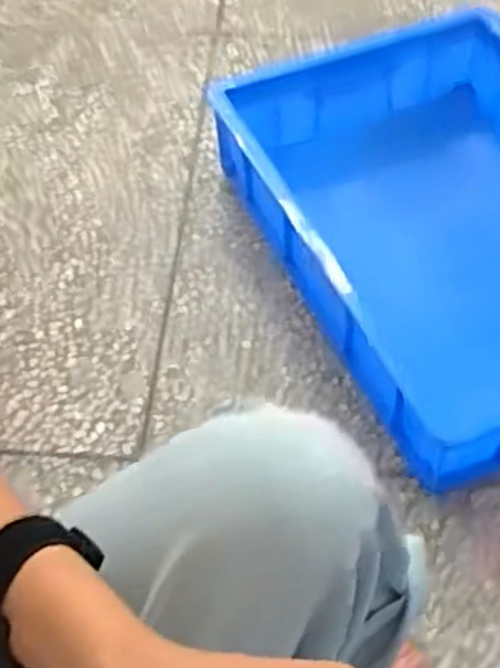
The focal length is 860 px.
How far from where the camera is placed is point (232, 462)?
0.430 m

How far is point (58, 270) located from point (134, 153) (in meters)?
0.218

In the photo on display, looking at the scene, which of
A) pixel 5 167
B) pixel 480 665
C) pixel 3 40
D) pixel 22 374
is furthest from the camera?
pixel 3 40

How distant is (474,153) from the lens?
1.126 meters

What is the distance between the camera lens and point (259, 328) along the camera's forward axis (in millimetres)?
1028

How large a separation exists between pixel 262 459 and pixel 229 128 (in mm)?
734

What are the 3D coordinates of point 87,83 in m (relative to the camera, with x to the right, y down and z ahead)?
(-0.242, -0.370, 1.363)

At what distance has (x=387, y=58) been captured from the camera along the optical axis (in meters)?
1.139

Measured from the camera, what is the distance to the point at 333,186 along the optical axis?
1141mm

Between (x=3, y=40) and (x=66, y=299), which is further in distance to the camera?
(x=3, y=40)

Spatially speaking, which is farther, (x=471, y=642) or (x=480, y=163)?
(x=480, y=163)

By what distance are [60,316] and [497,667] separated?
0.636m

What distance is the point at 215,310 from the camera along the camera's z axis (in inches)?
41.19

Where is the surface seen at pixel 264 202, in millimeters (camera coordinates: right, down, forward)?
(18, -152, 1043)

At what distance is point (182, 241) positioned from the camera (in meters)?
1.120

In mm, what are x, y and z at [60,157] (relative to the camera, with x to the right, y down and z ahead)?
(-261, -238, 1243)

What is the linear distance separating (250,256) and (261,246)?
0.084 ft

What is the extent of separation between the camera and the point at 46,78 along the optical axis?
1.336 m

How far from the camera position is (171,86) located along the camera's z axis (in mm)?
1355

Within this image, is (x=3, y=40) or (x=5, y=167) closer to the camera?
(x=5, y=167)

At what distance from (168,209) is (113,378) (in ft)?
0.904

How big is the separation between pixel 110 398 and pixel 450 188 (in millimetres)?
502

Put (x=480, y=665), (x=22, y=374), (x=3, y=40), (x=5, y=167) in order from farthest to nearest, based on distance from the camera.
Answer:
(x=3, y=40)
(x=5, y=167)
(x=22, y=374)
(x=480, y=665)
